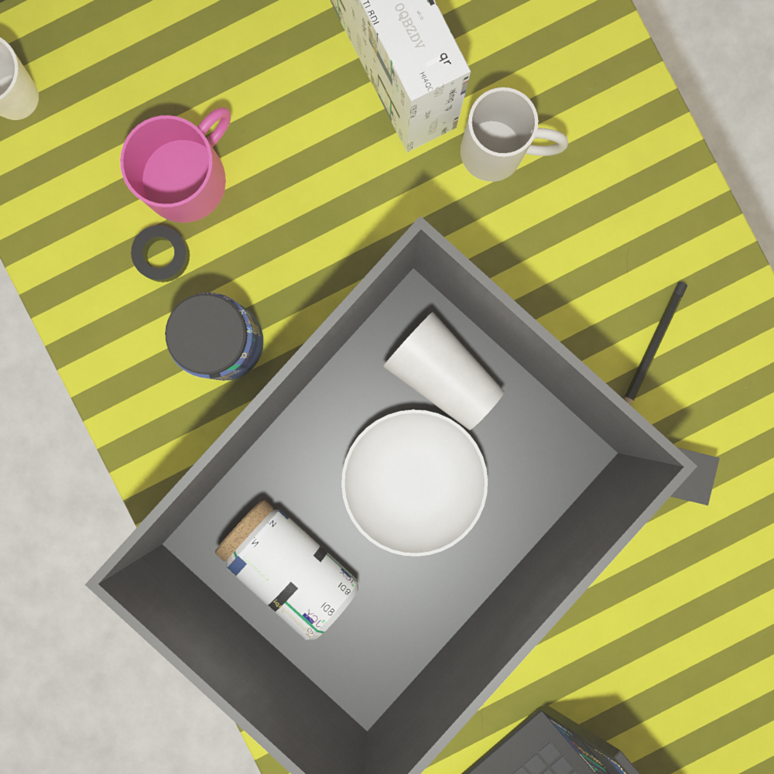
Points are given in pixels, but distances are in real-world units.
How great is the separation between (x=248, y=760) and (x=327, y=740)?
870mm

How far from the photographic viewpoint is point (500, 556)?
3.192 ft

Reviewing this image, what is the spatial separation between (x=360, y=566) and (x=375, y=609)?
0.154 ft

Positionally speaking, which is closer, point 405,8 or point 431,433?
point 405,8

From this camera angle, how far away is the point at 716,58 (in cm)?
166.5

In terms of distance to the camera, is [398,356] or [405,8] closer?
[405,8]

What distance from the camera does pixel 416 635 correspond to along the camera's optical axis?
3.187ft

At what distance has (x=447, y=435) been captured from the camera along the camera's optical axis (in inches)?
37.65

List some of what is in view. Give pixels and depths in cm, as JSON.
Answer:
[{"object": "jar", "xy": [214, 337], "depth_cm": 86.9}]

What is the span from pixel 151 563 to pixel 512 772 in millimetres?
421

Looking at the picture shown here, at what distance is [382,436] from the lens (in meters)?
0.959

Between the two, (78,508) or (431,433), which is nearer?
(431,433)

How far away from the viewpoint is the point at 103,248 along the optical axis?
0.982 metres

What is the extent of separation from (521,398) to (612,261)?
0.565 feet

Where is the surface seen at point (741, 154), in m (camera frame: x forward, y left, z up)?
(1.662, -0.624, 0.409)

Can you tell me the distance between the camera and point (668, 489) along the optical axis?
2.486 feet

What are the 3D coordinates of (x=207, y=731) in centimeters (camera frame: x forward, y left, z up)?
(164.2, 31.3, -59.8)

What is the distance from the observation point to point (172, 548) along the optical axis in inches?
38.30
